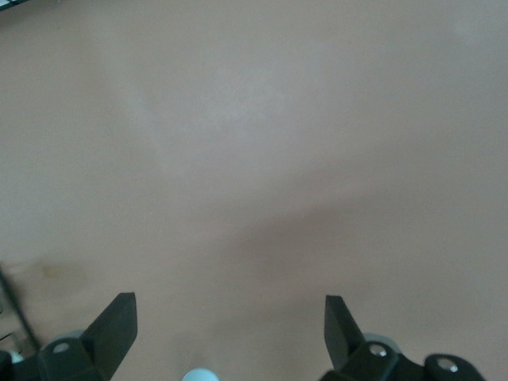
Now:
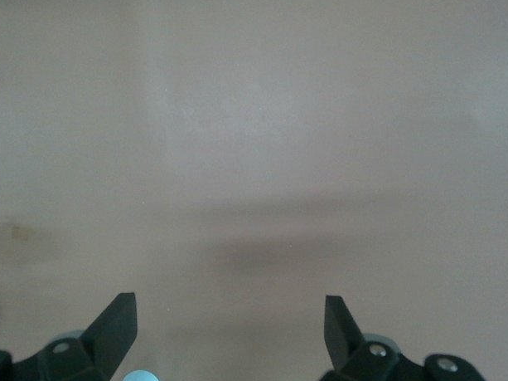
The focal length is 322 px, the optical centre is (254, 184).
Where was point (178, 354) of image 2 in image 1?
[225, 346]
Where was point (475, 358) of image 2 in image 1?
out of view
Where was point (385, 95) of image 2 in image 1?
[356, 39]
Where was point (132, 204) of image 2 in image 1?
[141, 217]
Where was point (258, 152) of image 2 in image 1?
[245, 133]
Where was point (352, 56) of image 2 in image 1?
[311, 9]
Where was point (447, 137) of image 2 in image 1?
[431, 63]
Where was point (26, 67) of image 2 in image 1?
[7, 117]
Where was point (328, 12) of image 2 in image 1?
out of view
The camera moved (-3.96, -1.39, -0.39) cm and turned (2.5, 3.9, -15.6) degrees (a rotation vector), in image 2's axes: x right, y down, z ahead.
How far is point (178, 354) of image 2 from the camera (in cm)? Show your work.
Match in image 1: (225, 346)
Lens distortion: small
Corrected for the turn = (225, 346) rotated by (-2.5, -3.9, 15.6) degrees = (156, 349)
Shift in x = 156 − 178 = -22 px
Pixels from centre = 156 − 254 = -98 px
Depth = (focal length × move right − pixels from centre × move ahead) / shift = (322 × (-3.96) − (-98) × (-0.39)) / (-22) = (-1275.12 − 38.22) / (-22) = -1313.34 / (-22) = 59.7 cm
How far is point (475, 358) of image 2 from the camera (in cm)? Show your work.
Match in image 1: out of view, so can't triangulate
Depth ≈ 59.3 cm
